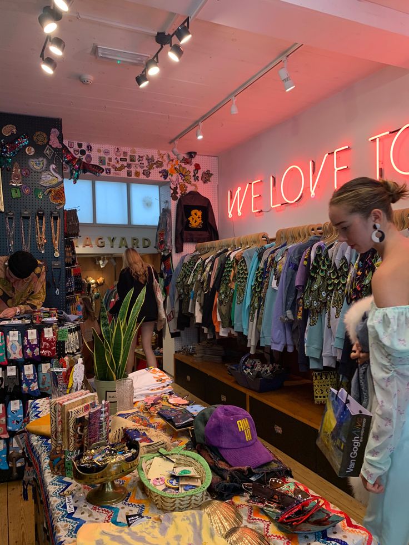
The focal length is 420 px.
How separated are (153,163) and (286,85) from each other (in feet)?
9.46

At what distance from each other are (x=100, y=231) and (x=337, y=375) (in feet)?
18.9

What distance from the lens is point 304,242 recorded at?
12.1 ft

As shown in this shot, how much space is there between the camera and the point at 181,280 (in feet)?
18.3

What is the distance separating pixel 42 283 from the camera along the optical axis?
3.63 m

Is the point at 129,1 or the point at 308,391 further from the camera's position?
the point at 308,391

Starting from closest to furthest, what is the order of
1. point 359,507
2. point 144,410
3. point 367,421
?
1. point 367,421
2. point 144,410
3. point 359,507

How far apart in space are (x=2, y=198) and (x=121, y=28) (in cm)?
232

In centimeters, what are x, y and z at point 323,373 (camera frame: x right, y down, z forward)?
(97, 82, 338)

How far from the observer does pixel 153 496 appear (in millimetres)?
1256

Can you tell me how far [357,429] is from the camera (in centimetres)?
137

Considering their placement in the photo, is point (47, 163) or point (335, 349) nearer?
point (335, 349)

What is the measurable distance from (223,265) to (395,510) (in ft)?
10.9

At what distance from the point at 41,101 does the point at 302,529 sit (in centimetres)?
427

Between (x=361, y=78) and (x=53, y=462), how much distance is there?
3792 mm

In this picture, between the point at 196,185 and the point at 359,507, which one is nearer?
the point at 359,507

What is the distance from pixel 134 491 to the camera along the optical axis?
4.42 feet

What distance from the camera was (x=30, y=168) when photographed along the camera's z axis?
451 centimetres

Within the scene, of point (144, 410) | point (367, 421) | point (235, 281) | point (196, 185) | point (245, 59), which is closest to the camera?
point (367, 421)

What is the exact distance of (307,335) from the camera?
127 inches

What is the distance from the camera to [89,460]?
1297mm

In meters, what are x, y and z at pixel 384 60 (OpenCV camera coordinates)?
(1.30, -1.53, 3.00)

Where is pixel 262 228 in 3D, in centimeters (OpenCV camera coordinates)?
(72, -54, 514)
